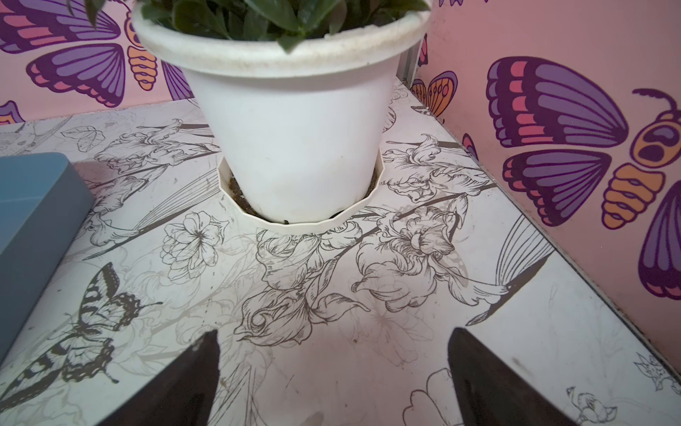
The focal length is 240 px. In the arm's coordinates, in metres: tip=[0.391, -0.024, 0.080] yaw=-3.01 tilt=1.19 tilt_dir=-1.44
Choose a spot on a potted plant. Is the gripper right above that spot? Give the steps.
Potted plant: pixel (295, 129)
Where the gripper would land: (335, 378)
Offset right in the image ≈ -0.023 m
Offset up in the image ≈ 0.091 m
Image right, in the arm's axes = (cos(yaw), sin(yaw)) = (cos(-3.01), sin(-3.01)) = (-0.991, -0.131)
Image up, in the arm's axes = (-sin(yaw), cos(yaw)) = (0.131, -0.991)
Move = offset right × image right + offset up × image up = -0.023 × (-0.991, -0.131) + 0.091 × (0.131, -0.991) = (0.035, -0.087) m
Goal = tip + move = (0.391, -0.024) + (0.035, -0.087) = (0.426, -0.111) m
Distance to move = √(0.035² + (-0.087)²) = 0.094 m
Lined up (within 0.02 m)? 0.094 ≥ 0.02, so no
